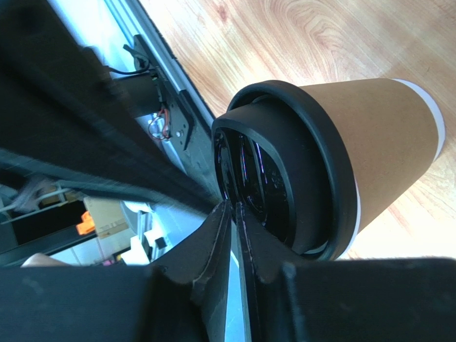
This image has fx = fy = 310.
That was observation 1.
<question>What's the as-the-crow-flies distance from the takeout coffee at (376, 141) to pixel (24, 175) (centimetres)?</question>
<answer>16.3</answer>
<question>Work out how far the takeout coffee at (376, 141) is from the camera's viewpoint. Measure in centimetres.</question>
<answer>12.5</answer>
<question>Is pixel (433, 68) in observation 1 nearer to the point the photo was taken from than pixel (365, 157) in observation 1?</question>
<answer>Nope</answer>
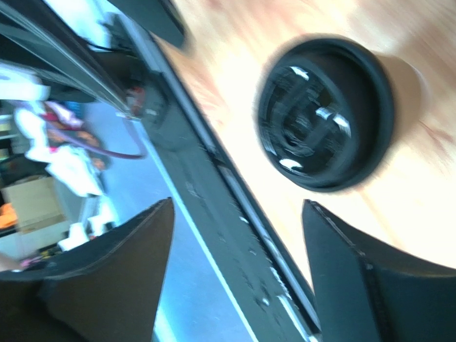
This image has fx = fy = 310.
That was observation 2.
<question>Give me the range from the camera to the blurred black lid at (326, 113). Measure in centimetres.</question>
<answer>15.7</answer>
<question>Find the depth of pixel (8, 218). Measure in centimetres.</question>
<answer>352.1</answer>
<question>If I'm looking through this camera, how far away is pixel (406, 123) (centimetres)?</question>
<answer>22.4</answer>
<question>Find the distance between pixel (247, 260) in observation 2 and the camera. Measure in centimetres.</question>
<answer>42.1</answer>
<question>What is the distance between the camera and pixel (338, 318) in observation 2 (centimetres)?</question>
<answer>9.0</answer>
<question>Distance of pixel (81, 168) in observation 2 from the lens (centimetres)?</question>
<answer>82.1</answer>
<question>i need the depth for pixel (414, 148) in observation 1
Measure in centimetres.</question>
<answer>14.2</answer>
